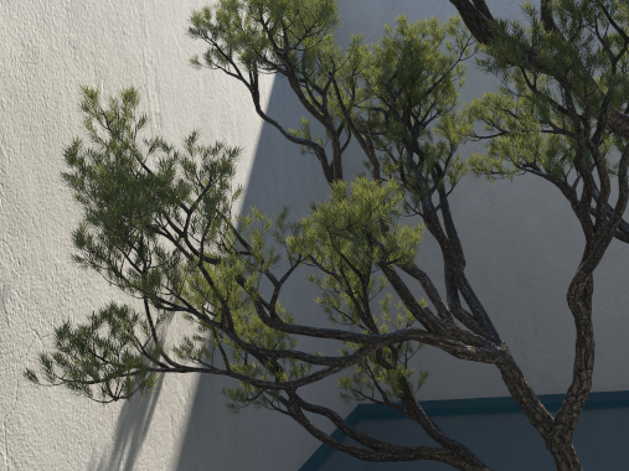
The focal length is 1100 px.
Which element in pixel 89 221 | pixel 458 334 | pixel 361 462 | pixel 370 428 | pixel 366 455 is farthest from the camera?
pixel 370 428

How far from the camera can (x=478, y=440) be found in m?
5.39

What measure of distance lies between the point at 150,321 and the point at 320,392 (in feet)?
9.99

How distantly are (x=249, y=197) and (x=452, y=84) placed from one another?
1150mm

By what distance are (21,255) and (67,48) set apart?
66cm

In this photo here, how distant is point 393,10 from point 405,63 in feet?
8.25

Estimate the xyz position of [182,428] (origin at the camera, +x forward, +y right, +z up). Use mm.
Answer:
(3642, -435, -638)

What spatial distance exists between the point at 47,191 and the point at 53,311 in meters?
0.31

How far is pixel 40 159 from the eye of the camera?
112 inches

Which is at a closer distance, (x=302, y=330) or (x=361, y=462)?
(x=302, y=330)

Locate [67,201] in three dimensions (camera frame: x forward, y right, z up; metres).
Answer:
(2.96, -0.66, 0.09)

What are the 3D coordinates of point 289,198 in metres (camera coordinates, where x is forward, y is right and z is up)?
(5.22, -0.12, 0.17)

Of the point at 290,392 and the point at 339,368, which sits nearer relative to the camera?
the point at 339,368

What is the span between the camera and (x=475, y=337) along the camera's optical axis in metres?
3.17

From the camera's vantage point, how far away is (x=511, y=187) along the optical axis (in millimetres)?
6064

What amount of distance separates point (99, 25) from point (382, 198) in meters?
1.16

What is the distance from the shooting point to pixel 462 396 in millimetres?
6198

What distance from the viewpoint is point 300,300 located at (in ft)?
17.3

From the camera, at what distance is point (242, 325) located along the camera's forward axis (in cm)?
337

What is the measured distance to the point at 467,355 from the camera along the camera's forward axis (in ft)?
9.94

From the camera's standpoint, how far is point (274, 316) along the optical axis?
2729 millimetres

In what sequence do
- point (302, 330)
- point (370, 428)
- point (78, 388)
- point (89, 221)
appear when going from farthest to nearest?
point (370, 428) > point (302, 330) > point (89, 221) > point (78, 388)
